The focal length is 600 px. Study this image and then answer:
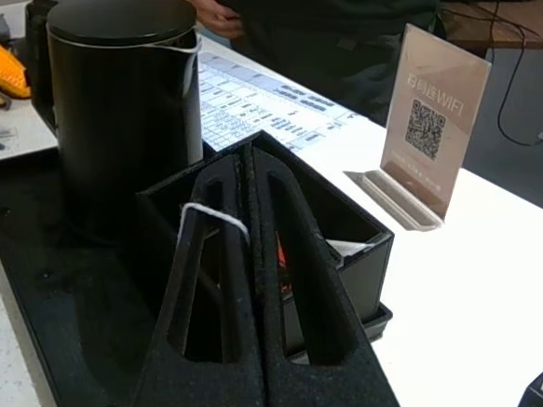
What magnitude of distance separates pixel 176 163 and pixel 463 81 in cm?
24.4

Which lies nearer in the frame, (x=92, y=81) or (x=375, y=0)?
(x=92, y=81)

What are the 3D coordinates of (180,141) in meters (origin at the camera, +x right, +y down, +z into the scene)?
(-0.077, -0.052, 0.495)

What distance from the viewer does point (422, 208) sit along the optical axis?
0.581m

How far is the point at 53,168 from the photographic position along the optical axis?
62.4 cm

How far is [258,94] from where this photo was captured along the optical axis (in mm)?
782

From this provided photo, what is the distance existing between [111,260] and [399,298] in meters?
0.239

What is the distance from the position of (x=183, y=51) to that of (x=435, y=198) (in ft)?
0.878

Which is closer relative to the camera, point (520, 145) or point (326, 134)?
point (326, 134)

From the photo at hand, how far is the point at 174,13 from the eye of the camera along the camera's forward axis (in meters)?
0.475

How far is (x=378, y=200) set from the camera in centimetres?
60.0

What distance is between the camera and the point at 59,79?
0.458 metres

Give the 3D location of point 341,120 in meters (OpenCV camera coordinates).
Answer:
(0.081, -0.100, 0.735)

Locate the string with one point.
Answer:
[210,212]

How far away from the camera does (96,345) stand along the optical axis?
42.5cm

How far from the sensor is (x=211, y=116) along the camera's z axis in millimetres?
728

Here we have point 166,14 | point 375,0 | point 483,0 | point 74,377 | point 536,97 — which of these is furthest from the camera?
point 536,97

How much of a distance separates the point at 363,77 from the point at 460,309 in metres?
0.495
